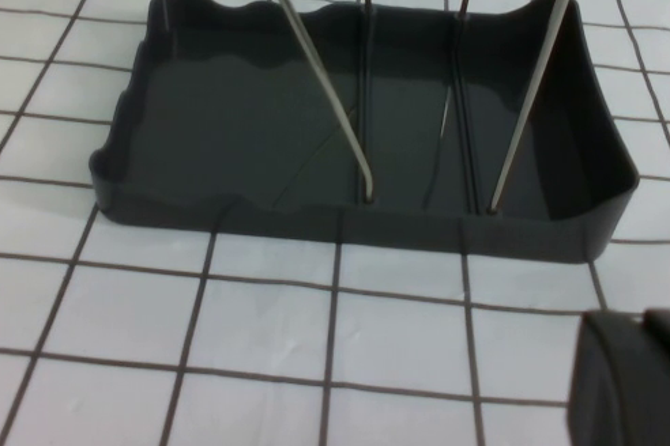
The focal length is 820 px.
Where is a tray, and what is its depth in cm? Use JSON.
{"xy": [215, 95], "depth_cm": 37.6}
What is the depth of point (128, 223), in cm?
30.8
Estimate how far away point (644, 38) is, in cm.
43.5
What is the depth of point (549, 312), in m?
0.293
